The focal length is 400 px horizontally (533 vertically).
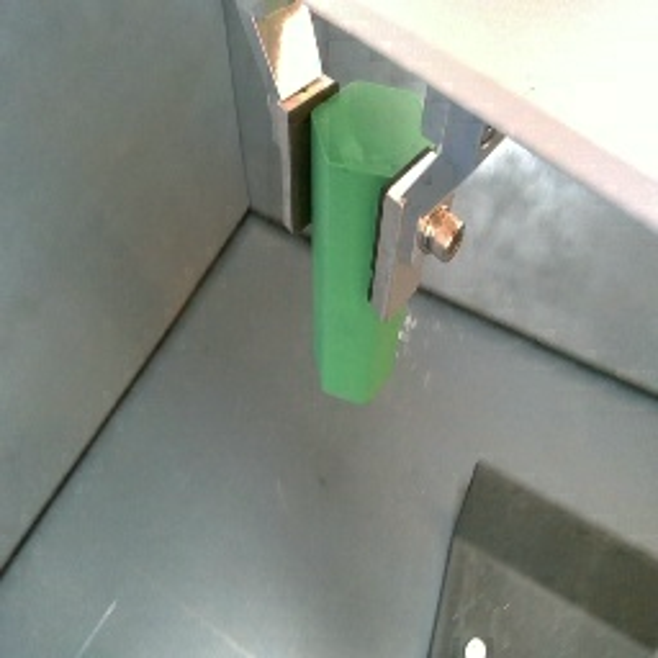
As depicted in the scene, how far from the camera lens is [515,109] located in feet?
0.226

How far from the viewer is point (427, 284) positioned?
1.182 ft

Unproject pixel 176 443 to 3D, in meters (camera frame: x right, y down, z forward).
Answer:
(-0.107, 0.062, 0.295)

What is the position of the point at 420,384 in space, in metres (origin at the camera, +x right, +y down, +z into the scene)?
(0.079, 0.031, 0.322)

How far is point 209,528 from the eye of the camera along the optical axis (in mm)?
267

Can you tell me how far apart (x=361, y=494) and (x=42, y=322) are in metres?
0.236

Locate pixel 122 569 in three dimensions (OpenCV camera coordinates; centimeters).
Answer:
(-12.7, 11.4, 25.4)

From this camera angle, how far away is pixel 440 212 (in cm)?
11.4

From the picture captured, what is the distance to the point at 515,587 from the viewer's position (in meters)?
0.247

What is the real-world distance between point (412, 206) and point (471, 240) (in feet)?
0.824

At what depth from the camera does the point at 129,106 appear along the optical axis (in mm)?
323

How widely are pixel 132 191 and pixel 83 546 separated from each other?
20.0cm

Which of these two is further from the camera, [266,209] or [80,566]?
[266,209]

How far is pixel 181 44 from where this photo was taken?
358 mm

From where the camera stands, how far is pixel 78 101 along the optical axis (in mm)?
296

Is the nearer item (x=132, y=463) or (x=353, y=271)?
(x=353, y=271)

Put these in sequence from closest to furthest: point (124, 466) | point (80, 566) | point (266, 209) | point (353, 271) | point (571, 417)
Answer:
1. point (353, 271)
2. point (80, 566)
3. point (124, 466)
4. point (571, 417)
5. point (266, 209)

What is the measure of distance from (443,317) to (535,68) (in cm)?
29.7

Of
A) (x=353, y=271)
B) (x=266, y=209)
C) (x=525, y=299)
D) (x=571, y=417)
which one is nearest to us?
(x=353, y=271)

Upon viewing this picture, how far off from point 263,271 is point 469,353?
0.191 meters

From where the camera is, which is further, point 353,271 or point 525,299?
point 525,299

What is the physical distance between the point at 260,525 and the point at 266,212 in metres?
0.234

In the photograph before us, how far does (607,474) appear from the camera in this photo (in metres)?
0.289
